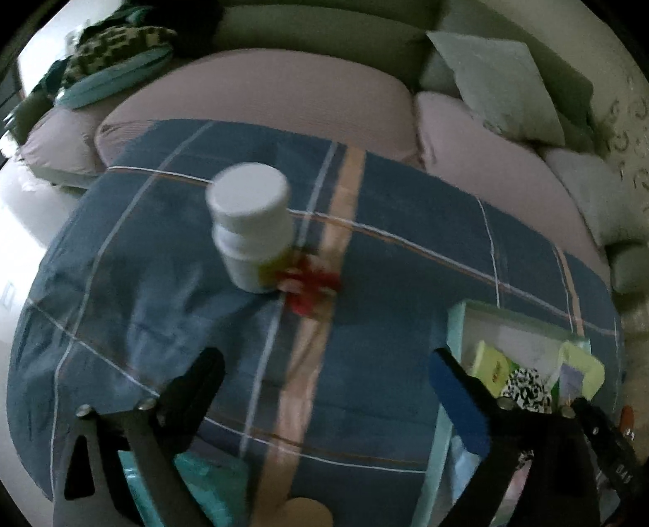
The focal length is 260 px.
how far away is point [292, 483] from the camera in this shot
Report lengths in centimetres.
13.8

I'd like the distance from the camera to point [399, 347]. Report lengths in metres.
0.206

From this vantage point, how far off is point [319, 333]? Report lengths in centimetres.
20.3

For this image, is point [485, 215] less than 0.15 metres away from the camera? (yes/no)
No.

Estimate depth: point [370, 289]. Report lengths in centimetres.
22.6

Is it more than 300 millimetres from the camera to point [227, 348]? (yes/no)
No.

